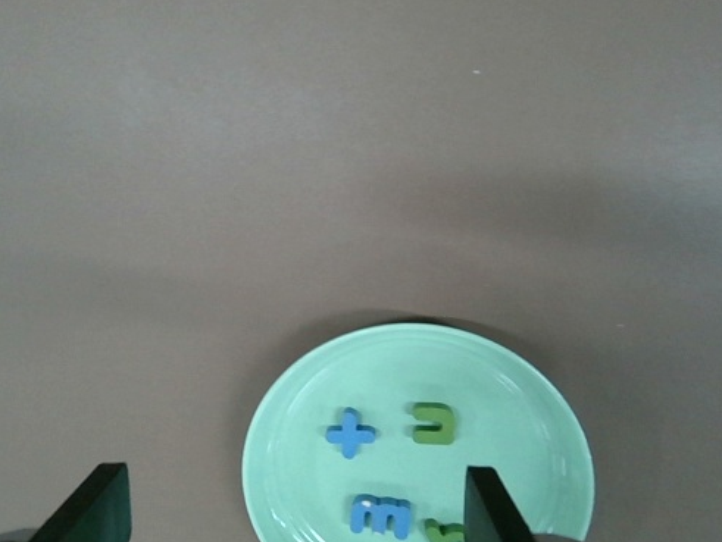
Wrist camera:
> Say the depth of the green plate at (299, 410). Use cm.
Approx. 34.5 cm.
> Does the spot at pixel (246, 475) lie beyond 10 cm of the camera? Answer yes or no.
Yes.
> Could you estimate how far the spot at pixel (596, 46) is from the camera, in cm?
Approx. 29.9 cm.
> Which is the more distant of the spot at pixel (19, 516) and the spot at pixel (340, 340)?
The spot at pixel (19, 516).
